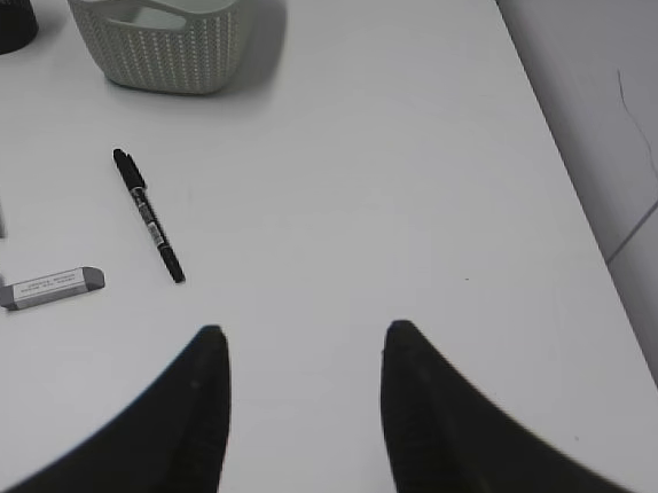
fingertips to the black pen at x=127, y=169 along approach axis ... 0.336 m.
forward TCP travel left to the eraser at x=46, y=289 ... 0.234 m.
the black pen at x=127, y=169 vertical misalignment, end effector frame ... Down 0.055 m.
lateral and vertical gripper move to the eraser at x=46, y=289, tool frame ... Left 0.170 m, down 0.107 m.
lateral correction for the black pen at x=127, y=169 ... Left.
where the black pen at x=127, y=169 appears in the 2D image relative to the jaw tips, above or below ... Above.
